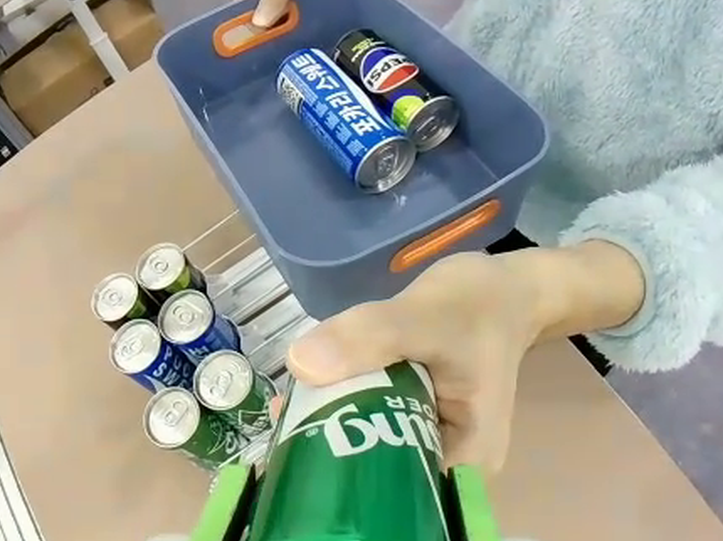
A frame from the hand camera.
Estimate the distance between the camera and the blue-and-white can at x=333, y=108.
Close to 42.6 cm.
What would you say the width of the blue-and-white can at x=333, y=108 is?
I'd say 4.8 cm.
